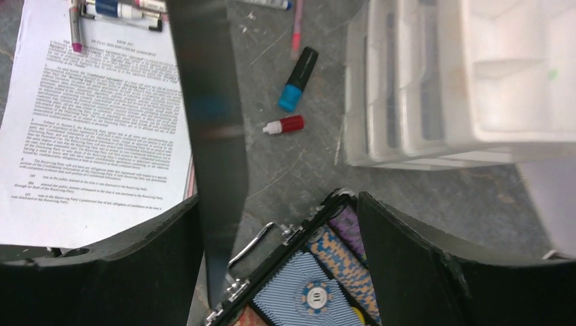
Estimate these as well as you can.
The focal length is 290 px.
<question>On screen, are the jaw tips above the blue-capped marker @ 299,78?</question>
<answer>No.</answer>
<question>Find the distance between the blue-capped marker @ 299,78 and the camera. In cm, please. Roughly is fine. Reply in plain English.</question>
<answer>Depth: 43 centimetres.</answer>
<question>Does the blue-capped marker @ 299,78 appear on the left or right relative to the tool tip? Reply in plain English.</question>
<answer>The blue-capped marker @ 299,78? right.</answer>
